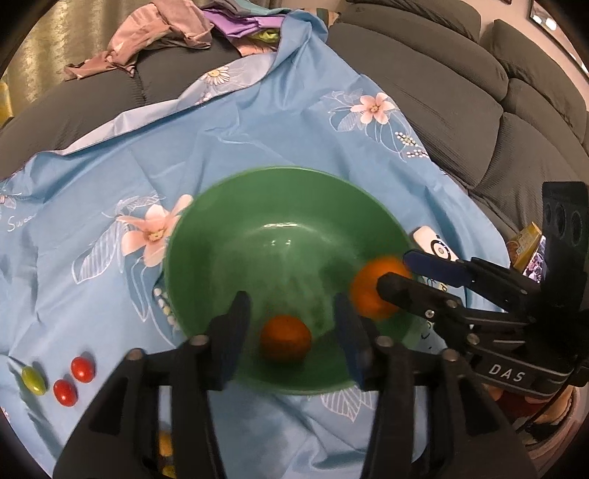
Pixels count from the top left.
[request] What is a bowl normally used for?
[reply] It is normally used for holding or serving food.
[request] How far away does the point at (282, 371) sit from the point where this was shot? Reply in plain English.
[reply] About 6.2 inches from the camera.
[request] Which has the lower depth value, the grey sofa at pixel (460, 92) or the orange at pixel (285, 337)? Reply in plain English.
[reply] The orange is closer to the camera.
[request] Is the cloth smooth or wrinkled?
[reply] The cloth is wrinkled.
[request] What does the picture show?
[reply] Black grippers are around a bowl on a flowery cloth, with round orange items, small red and green items, and dark padded seating nearby.
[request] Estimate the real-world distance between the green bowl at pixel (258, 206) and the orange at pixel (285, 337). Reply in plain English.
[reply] It comes to 5.5 inches.
